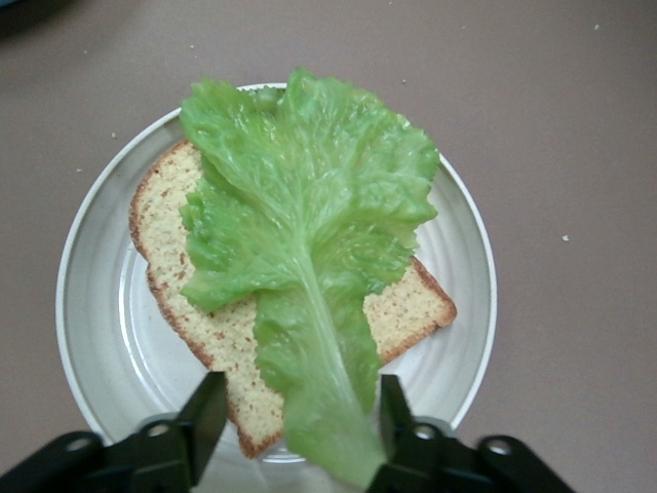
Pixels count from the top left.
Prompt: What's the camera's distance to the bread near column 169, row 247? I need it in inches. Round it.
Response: 7 in

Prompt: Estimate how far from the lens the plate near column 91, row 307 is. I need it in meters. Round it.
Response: 0.19 m

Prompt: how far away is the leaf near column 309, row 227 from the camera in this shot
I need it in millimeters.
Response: 166 mm

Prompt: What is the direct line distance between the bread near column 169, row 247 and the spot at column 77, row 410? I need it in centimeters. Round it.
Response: 10 cm

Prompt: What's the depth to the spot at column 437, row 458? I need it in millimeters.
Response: 104 mm

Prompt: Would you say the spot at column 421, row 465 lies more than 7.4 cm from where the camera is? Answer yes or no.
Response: yes

